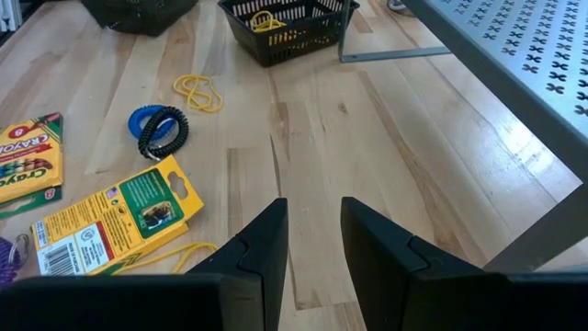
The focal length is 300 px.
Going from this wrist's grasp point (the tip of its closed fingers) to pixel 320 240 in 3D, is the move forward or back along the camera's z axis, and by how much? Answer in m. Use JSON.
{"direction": "forward", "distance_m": 0.120}

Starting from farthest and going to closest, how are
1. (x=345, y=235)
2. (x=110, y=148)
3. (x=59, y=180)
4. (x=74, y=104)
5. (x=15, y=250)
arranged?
(x=74, y=104) → (x=110, y=148) → (x=59, y=180) → (x=15, y=250) → (x=345, y=235)

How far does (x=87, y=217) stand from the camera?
0.753 feet

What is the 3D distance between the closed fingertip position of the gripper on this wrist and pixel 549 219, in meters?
0.10

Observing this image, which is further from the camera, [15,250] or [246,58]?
[246,58]

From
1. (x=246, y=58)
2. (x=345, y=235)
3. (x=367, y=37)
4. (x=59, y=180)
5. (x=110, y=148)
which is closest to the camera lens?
(x=345, y=235)

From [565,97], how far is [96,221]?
29.5cm

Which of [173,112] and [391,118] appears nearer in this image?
[173,112]

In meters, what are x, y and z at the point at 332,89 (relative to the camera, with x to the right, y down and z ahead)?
(0.047, -0.088, 0.353)

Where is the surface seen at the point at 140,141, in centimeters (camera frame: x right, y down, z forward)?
(-14.2, -2.1, 27.7)

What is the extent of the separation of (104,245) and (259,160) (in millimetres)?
140

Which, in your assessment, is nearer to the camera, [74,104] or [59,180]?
[59,180]

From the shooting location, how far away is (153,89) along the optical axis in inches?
13.99

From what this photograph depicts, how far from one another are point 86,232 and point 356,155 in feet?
0.76

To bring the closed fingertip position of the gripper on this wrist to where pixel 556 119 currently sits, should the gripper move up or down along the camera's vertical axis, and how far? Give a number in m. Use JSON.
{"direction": "up", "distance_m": 0.037}

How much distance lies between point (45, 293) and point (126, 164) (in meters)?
0.28

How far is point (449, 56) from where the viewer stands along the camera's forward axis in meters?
0.40

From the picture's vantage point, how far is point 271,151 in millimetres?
289

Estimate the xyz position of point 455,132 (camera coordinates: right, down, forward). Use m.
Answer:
(0.167, -0.032, 0.305)

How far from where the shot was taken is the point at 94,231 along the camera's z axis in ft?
0.73

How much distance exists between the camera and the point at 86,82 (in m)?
0.36

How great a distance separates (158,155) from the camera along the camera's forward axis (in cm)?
28.0

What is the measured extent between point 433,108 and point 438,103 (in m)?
0.01

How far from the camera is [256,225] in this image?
0.08 m

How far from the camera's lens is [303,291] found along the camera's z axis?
20.4 centimetres

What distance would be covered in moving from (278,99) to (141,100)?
158 mm

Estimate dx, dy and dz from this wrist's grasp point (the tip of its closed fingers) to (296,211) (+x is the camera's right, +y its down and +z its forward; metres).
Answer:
(-0.007, 0.021, 0.137)
